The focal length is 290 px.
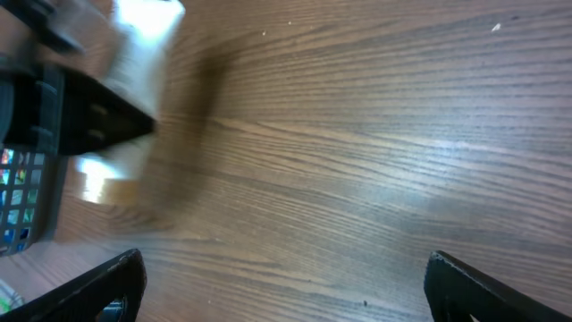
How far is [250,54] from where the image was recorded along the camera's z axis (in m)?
0.39

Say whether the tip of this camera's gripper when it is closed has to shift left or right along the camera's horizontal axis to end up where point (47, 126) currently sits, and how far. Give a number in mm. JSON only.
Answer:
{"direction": "left", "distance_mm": 178}

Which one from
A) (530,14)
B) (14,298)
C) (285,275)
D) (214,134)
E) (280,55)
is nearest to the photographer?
(530,14)

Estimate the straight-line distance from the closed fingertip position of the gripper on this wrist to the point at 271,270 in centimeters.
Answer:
26.8

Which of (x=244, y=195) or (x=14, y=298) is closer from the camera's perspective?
(x=244, y=195)

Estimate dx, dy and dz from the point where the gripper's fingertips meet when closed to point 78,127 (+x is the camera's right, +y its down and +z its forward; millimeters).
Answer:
(-160, -60, 130)

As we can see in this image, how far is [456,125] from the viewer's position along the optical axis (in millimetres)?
266

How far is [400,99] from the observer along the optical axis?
291 millimetres

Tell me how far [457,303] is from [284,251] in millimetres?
272

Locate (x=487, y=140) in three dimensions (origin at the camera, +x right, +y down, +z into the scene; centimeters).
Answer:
(18.1, -1.6, 25.4)

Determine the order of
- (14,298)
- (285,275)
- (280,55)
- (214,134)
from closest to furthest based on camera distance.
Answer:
(285,275)
(280,55)
(214,134)
(14,298)

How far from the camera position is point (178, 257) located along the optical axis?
41.7 centimetres

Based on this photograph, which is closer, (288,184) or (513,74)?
(513,74)

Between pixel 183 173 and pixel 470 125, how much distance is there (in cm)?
36.0

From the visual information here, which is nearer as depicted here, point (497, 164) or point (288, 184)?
point (497, 164)

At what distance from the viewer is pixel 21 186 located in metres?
0.52

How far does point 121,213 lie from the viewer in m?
0.49

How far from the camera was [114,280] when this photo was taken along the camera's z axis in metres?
0.08

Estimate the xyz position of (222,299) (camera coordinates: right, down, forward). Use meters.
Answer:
(-0.079, 0.181, 0.375)

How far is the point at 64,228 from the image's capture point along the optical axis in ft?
1.85

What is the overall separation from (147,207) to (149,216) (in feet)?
0.05

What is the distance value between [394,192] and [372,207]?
0.089ft

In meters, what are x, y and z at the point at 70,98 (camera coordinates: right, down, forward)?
(-0.162, -0.046, 0.218)

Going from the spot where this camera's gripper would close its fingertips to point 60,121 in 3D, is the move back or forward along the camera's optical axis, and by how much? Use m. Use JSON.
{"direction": "forward", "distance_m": 0.120}

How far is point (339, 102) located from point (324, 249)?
0.16 metres

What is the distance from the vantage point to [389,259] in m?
0.28

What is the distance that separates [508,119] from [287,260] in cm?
25.9
